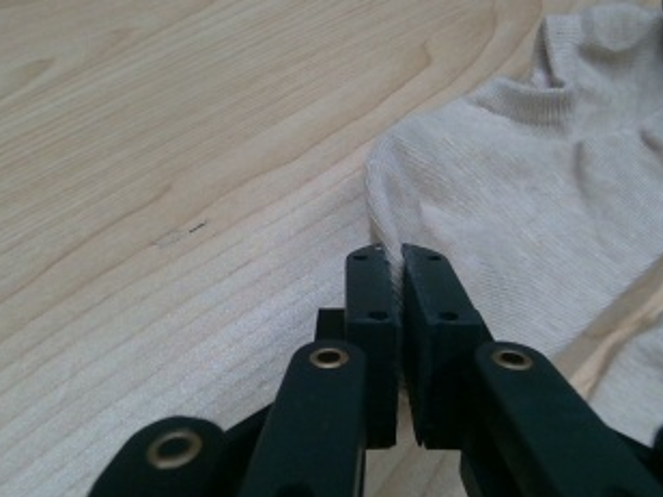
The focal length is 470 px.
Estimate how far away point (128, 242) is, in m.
0.149
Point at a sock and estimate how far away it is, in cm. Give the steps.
Position in the image: (547, 179)
Endpoints: (492, 80), (660, 254)
Size in pixels = √((660 - 492)² + (254 - 80)²) = 242 px
Physical size ≈ 8.1 cm
Depth = focal length · physical size / size in pixels = 470 · 8.1 / 242 = 15.7 cm
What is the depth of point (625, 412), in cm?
12.2
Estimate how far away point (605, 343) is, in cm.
13.1
